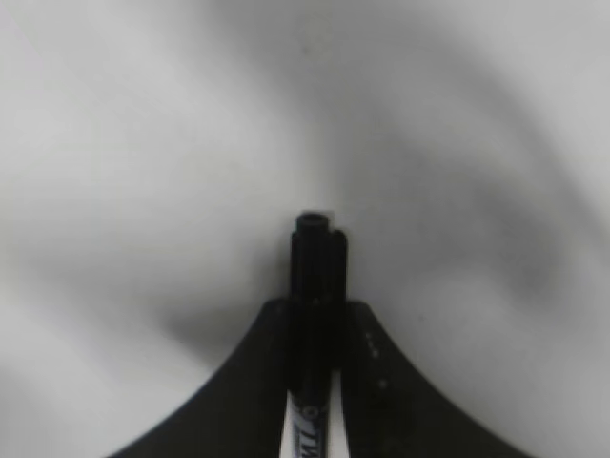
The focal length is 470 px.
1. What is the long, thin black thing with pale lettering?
A black stick-like object, perhaps a marker
2. How far away from the viewer does the spot at pixel column 319, row 287 sit? Use mm. Use a full sentence.
The distance from the camera to the spot at pixel column 319, row 287 is 109 millimeters.
3. The point at column 119, row 320: more than 80 millimeters from the lens or not? (yes/no)
Yes.
4. Report the point-to-point distance between the spot at pixel column 319, row 287 and the point at column 345, row 235. Use mm. Reply in plain English.
Straight-line distance, the spot at pixel column 319, row 287 to the point at column 345, row 235: 14 millimeters.
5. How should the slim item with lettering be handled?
Hold it firmly but gently around its sides so it doesn't slip or twist.
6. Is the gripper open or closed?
Closed around something
7. How far is the point at column 241, row 319 to the point at column 347, row 138? Use mm. Use a full sentence.
The straight-line distance between the point at column 241, row 319 and the point at column 347, row 138 is 53 millimeters.
